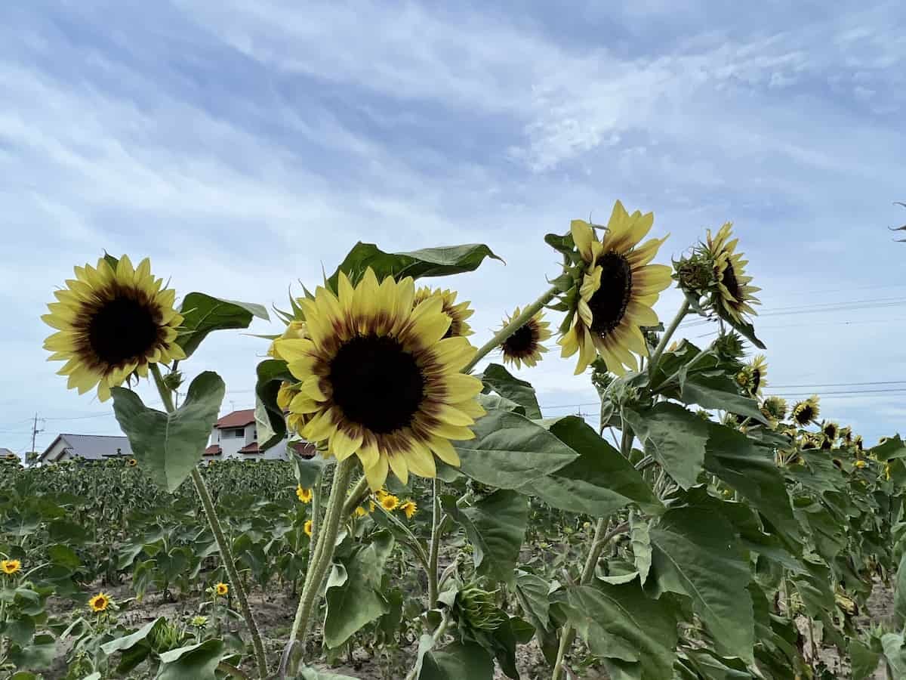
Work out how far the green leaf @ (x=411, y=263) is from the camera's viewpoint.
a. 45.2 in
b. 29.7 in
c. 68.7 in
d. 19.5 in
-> b. 29.7 in
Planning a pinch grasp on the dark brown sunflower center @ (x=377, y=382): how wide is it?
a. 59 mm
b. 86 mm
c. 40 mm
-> b. 86 mm
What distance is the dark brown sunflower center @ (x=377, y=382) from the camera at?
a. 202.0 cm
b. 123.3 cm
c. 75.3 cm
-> c. 75.3 cm
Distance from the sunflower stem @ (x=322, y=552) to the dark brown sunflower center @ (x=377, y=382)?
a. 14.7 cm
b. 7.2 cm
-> a. 14.7 cm
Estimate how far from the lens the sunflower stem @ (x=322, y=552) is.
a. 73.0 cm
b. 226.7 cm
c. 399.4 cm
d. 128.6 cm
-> a. 73.0 cm
